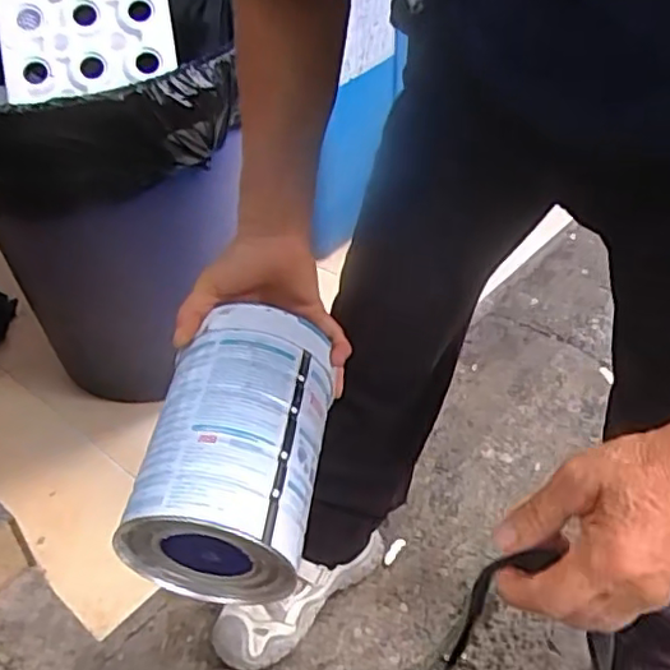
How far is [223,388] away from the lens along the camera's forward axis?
517 millimetres

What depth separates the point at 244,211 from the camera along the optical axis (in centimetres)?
55.0

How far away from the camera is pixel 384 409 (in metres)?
0.728

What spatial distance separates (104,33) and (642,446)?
38.89 inches

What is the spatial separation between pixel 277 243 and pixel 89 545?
0.655m

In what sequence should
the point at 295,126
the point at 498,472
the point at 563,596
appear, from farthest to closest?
the point at 498,472 → the point at 295,126 → the point at 563,596

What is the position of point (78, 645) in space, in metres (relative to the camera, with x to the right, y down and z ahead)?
(-0.321, 0.387, 0.907)

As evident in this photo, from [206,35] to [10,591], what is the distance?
863 mm

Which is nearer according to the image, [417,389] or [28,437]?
[417,389]

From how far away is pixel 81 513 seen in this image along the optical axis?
105.2 cm

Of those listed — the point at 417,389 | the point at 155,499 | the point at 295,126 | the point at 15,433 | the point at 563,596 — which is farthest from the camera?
the point at 15,433

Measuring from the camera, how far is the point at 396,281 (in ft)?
2.230

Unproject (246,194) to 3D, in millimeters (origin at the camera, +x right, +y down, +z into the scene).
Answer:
(-67, -107, 546)

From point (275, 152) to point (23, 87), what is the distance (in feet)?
2.232

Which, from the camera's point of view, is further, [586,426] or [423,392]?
[586,426]

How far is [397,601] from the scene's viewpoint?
94.3cm

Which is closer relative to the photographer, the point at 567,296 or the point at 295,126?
the point at 295,126

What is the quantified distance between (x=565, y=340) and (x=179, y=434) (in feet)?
3.062

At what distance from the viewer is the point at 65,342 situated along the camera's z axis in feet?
3.748

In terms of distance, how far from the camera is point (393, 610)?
935 millimetres

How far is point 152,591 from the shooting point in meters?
0.951

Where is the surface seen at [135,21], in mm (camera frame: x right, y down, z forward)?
(-305, -481, 1085)

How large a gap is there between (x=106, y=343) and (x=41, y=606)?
40.3cm
